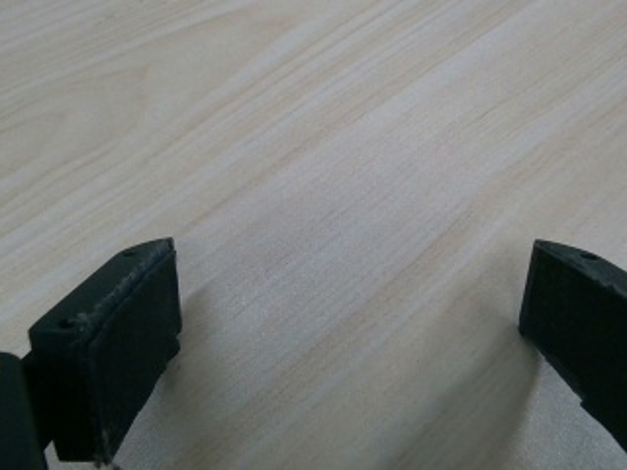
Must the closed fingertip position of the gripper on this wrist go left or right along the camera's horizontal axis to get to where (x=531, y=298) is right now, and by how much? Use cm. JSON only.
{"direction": "right", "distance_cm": 4.3}

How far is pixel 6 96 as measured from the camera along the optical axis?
0.570 ft

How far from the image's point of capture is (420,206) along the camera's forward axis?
0.494 feet

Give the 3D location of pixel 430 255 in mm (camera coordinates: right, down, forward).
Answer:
(39, 7, 143)

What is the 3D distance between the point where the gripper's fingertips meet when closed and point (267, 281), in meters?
0.036

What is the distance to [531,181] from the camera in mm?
155

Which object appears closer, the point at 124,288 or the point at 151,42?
the point at 124,288

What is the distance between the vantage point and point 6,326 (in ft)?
0.435

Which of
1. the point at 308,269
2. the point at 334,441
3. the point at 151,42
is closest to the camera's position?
the point at 334,441

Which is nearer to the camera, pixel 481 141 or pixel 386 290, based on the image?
pixel 386 290

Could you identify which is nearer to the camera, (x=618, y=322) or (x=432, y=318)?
(x=618, y=322)

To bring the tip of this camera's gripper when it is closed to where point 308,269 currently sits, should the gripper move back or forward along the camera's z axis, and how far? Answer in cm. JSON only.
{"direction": "forward", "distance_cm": 2.7}

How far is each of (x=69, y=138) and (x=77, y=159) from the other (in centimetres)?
1.1

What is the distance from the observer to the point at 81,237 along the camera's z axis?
146mm

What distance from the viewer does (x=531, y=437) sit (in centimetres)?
12.0

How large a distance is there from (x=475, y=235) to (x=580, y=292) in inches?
2.44

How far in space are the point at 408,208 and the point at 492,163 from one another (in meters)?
0.038

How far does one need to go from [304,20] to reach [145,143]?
0.092 metres

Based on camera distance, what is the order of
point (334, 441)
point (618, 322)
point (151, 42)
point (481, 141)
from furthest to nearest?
point (151, 42)
point (481, 141)
point (334, 441)
point (618, 322)

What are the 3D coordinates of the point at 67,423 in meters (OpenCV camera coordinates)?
(-0.040, 0.031, 0.068)

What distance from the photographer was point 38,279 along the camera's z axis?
139 millimetres

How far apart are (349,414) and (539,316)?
58 mm

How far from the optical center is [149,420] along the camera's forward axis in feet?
0.350

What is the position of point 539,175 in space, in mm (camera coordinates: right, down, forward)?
(83, -22, 156)

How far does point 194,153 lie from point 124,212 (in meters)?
0.033

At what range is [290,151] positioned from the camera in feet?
0.528

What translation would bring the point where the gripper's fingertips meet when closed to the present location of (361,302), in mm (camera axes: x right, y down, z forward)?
(6, 14, 23)
